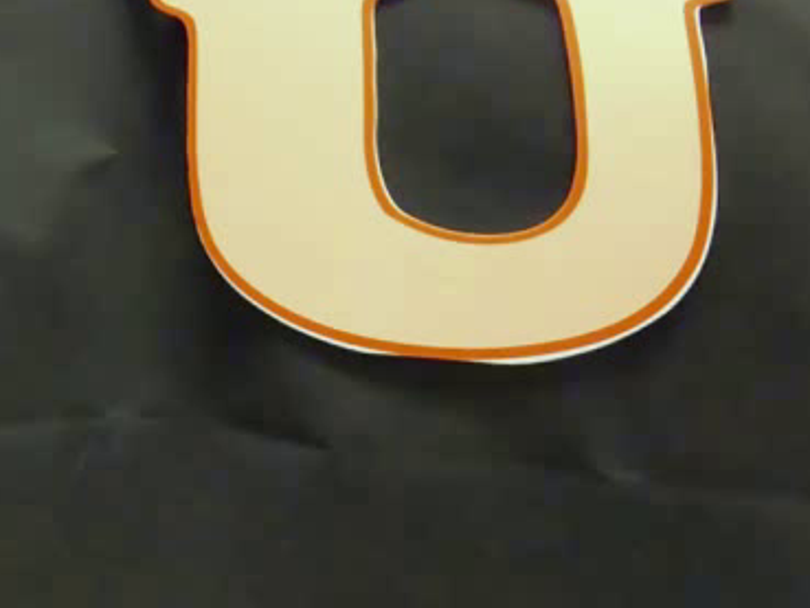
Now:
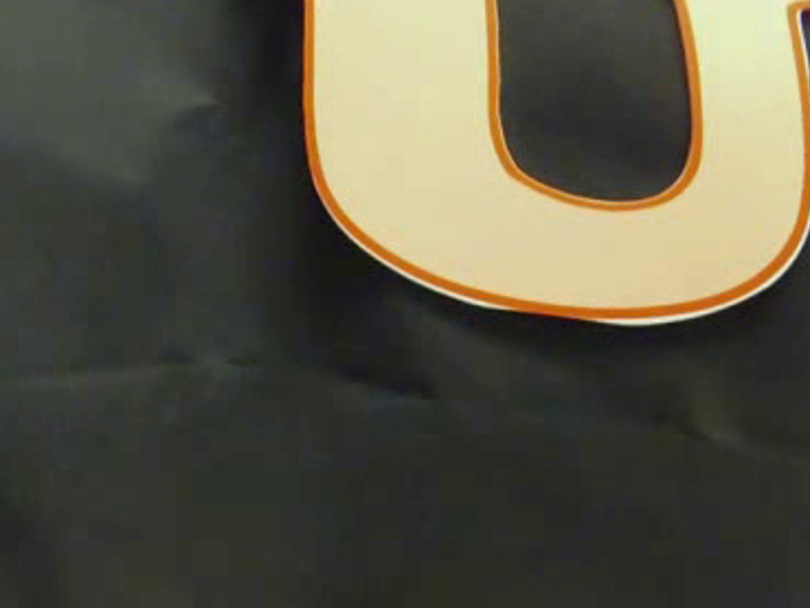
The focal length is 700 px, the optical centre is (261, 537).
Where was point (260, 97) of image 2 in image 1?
[156, 147]
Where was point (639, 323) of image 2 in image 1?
[526, 362]
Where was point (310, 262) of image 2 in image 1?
[206, 312]
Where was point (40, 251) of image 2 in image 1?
out of view
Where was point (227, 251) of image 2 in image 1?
[126, 303]
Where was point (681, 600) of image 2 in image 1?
out of view
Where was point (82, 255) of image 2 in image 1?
out of view
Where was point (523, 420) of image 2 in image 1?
[416, 463]
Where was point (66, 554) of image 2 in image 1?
out of view
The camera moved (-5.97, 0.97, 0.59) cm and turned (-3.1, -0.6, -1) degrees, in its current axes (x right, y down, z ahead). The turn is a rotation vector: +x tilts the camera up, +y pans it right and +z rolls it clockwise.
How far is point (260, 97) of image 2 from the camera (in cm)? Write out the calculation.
Match in image 1: (156, 147)
Lens distortion: too large to triangulate
Estimated depth ≈ 37.7 cm
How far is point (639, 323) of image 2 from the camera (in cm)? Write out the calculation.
Match in image 1: (526, 362)
Lens distortion: too large to triangulate
Estimated depth ≈ 33.8 cm
